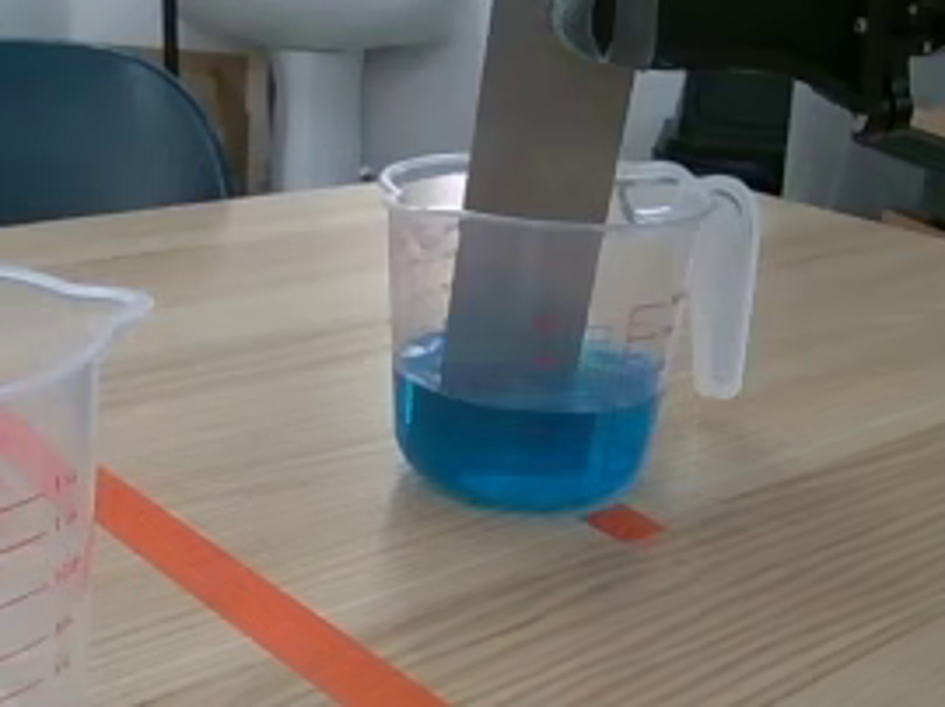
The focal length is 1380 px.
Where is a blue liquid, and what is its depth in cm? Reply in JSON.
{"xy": [561, 442], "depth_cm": 38.2}
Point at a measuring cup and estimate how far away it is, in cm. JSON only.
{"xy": [540, 330], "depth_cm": 36.3}
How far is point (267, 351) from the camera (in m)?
0.52
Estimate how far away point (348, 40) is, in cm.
236.4
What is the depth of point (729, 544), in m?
0.39
